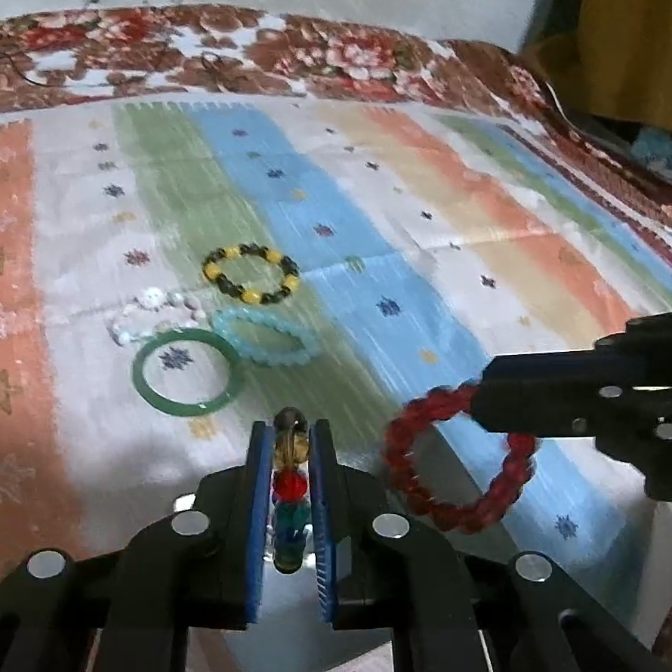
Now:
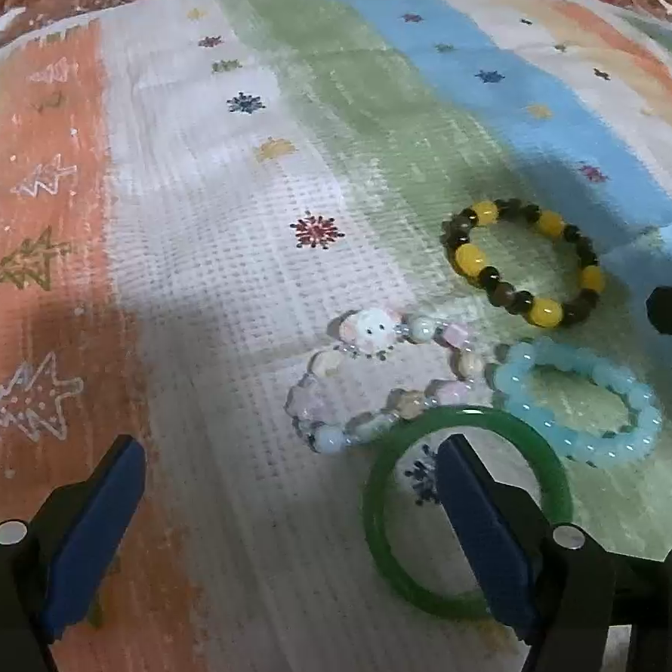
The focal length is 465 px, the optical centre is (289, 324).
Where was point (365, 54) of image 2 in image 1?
[194, 161]
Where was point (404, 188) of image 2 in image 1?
[190, 239]
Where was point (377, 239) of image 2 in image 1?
[167, 263]
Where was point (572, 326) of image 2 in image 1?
[269, 304]
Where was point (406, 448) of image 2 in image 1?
[160, 345]
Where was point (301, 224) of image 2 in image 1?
[129, 254]
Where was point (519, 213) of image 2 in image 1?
[255, 251]
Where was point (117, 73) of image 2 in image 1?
[41, 162]
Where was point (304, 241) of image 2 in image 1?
[129, 261]
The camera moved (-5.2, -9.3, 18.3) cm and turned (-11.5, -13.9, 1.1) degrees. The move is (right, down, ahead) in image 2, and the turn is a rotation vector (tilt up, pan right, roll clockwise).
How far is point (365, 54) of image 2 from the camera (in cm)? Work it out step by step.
In image 1: (194, 161)
Lens distortion: too large to triangulate
Estimated depth ≈ 30.6 cm
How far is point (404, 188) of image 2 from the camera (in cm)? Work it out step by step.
In image 1: (190, 239)
Lens distortion: too large to triangulate
Estimated depth ≈ 22.3 cm
